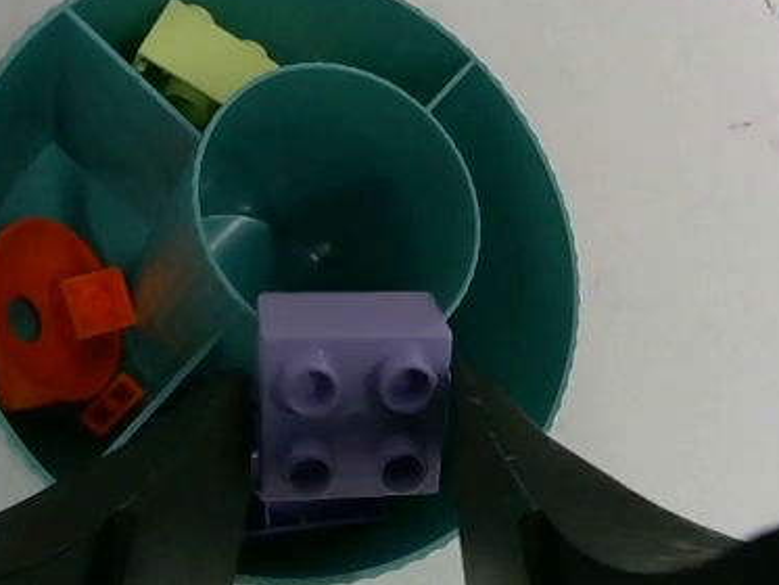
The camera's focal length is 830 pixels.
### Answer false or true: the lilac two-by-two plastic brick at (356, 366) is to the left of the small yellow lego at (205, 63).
False

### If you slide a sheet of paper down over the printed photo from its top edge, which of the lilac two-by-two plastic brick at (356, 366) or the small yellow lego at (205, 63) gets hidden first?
The small yellow lego

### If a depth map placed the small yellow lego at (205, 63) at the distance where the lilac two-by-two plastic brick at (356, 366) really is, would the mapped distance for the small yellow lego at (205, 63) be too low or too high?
Too low

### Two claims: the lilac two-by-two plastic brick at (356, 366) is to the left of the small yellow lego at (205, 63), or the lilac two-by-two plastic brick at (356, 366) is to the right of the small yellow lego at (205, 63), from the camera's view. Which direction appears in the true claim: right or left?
Right

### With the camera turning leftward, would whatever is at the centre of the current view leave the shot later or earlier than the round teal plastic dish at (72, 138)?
Earlier

